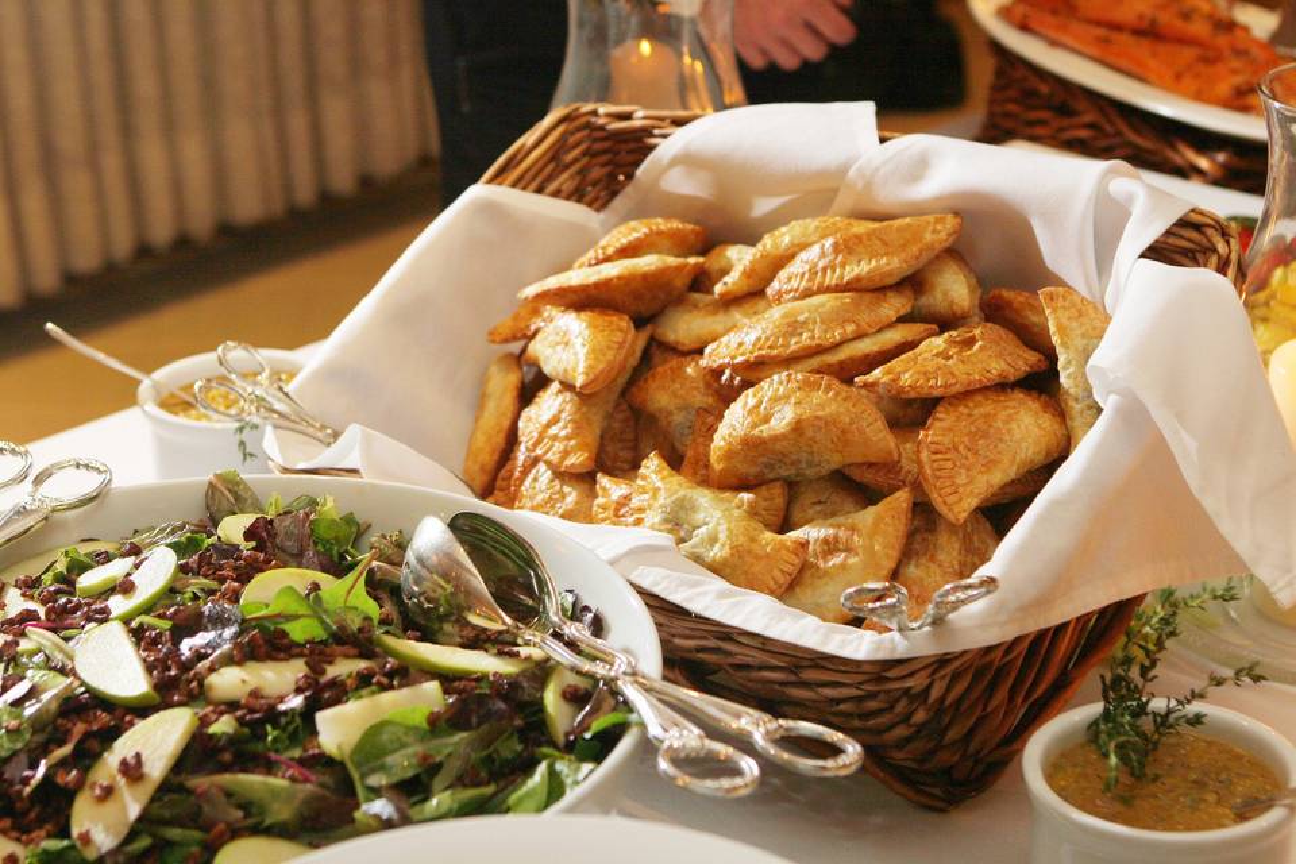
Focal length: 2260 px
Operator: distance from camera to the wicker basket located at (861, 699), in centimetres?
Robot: Close to 107.8 cm.
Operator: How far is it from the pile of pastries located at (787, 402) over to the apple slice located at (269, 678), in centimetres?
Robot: Roughly 35.7 cm.
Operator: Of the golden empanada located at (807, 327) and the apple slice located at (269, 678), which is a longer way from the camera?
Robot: The golden empanada, it's more distant.
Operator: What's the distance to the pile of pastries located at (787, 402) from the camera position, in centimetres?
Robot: Around 121.0 cm.
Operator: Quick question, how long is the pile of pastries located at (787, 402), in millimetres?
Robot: Maybe 341 mm.
